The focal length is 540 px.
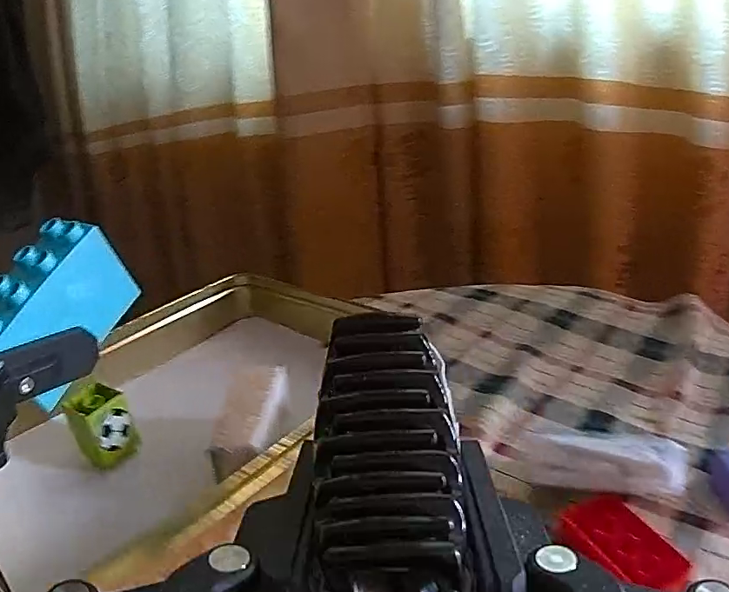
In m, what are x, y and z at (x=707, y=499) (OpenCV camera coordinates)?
(0.189, 0.111, 0.235)

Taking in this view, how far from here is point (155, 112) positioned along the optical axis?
1137 mm

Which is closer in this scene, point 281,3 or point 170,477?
point 170,477

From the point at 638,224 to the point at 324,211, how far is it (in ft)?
1.56

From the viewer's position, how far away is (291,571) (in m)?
0.08

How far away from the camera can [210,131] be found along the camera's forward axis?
1056 mm

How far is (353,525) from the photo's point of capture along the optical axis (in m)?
0.08

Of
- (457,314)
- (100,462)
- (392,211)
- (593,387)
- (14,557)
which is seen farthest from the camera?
(392,211)

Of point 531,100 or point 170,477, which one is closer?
point 170,477

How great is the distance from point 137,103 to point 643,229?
1.15m

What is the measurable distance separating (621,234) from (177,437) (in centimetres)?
60.2

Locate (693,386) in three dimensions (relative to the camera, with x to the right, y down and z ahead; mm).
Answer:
(234, 63, 325)

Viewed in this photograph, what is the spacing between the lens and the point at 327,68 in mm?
761

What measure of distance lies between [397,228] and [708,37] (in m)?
0.56

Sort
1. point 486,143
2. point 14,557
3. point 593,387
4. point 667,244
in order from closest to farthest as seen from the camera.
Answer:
point 14,557 < point 593,387 < point 667,244 < point 486,143

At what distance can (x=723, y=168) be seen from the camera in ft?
1.73

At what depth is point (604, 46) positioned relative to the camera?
56.8 cm

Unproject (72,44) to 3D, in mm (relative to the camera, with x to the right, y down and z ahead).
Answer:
(-829, -717, 1229)

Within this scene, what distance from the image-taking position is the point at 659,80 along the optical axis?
0.58 meters

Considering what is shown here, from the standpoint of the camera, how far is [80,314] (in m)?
0.18

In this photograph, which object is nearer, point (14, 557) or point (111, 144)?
point (14, 557)

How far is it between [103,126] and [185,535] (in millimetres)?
1380

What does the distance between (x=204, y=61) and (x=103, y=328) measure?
985mm
